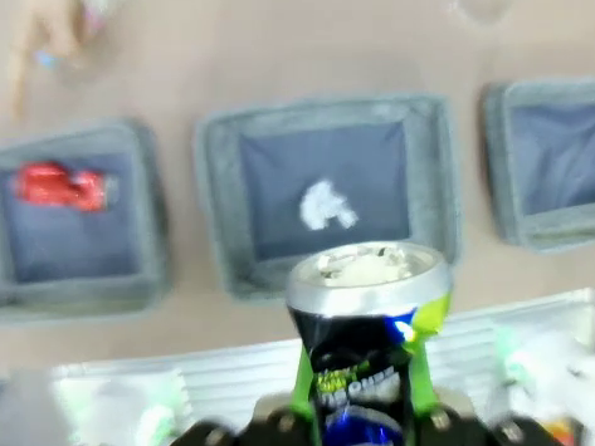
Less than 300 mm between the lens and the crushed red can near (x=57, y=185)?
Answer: no
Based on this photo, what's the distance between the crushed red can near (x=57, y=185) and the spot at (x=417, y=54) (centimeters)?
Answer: 47.7 cm
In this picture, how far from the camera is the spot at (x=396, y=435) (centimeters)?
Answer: 11.3 cm
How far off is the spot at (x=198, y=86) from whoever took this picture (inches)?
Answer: 21.2 in
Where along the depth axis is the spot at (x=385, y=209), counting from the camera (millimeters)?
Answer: 576 mm
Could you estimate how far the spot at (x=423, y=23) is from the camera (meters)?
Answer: 0.541 m
